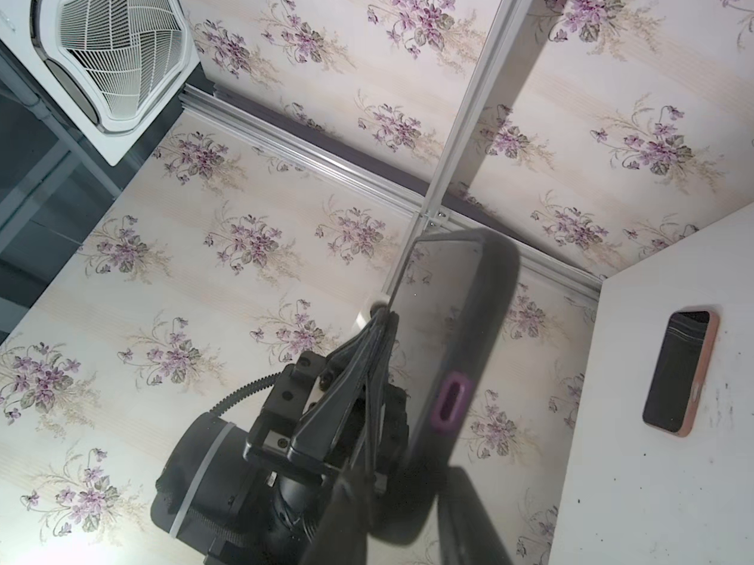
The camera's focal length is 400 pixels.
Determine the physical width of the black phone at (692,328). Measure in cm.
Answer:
~6.2 cm
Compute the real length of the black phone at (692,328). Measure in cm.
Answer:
~15.0 cm
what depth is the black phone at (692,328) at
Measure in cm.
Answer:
~51.5 cm
